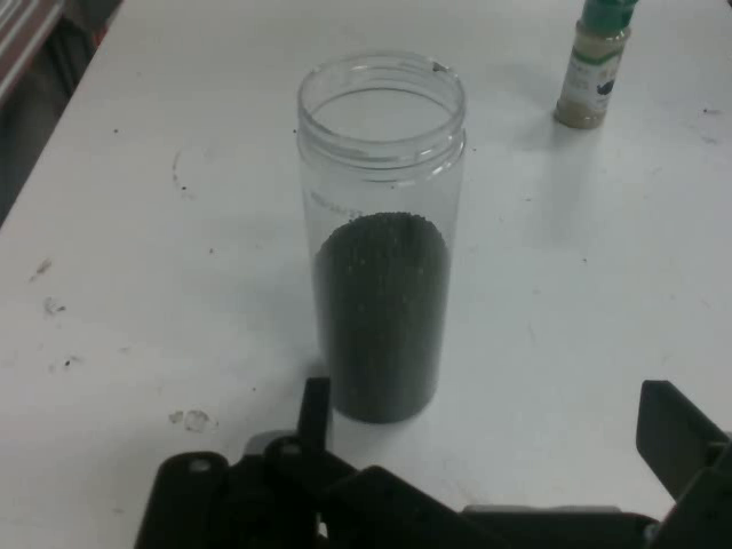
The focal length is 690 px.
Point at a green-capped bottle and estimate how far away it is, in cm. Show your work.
Pixel: (597, 61)
Opposite edges: (570, 55), (618, 67)
Size in the image = sqrt((618 - 570)^2 + (67 - 55)^2) = 49 px
Physical size: about 3.5 cm
Distance from the camera = focal length * physical size / size in the image = 690 * 3.5 / 49 = 49.3 cm
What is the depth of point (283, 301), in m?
0.42
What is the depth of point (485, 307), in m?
0.41
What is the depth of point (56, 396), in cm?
37.5
